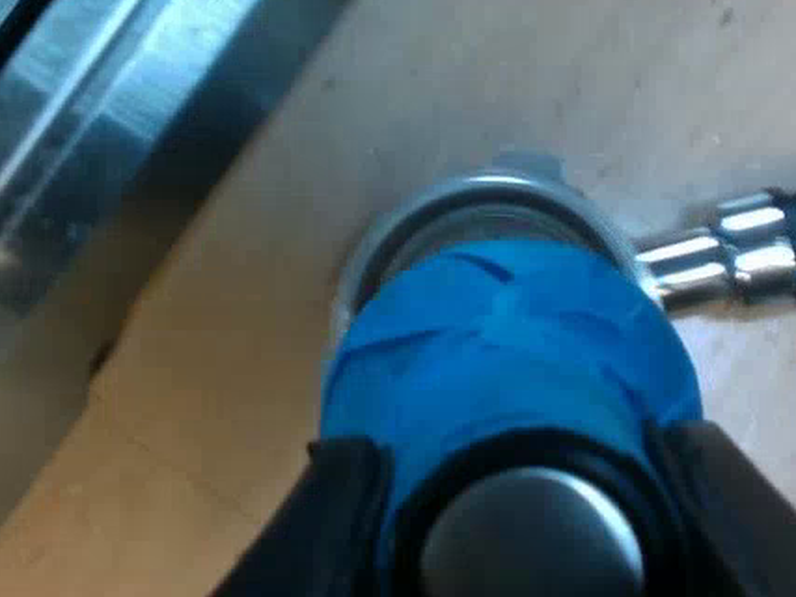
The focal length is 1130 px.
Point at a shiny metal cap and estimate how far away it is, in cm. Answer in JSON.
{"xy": [530, 558], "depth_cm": 8.8}
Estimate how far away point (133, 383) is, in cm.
24.2
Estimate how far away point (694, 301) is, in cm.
22.8
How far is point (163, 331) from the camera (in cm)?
24.2
